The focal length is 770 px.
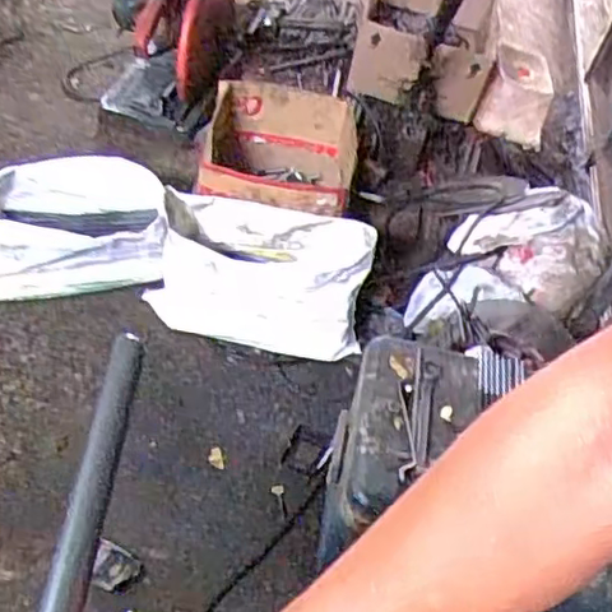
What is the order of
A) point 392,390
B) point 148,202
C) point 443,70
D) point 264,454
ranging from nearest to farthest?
point 392,390, point 264,454, point 148,202, point 443,70

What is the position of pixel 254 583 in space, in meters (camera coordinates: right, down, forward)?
(-0.088, 0.473, 1.304)

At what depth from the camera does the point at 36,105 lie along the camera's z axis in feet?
7.09

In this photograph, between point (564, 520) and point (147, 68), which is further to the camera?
point (147, 68)

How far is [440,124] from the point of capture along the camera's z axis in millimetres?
2100

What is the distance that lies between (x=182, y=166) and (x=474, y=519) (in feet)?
6.33

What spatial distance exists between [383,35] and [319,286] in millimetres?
976

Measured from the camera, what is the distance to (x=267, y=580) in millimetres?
1310

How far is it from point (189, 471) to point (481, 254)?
76.6 cm

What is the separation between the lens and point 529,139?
226.9 cm

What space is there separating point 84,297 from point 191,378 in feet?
0.96

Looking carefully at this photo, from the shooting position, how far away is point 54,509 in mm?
1305

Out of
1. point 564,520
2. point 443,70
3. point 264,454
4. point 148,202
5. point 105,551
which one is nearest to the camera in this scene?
point 564,520

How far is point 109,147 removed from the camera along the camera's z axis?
2.10 meters

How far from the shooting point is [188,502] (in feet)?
4.53

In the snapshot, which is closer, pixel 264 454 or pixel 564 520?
pixel 564 520

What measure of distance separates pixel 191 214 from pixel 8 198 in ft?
1.38

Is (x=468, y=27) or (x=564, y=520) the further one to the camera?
(x=468, y=27)

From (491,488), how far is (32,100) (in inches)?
83.37

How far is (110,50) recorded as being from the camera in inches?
92.39

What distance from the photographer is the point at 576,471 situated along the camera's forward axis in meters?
0.31

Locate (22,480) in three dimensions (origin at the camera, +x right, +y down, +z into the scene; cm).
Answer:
(-49.5, 30.4, 135.1)

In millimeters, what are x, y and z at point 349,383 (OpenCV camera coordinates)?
(92, 161, 1611)
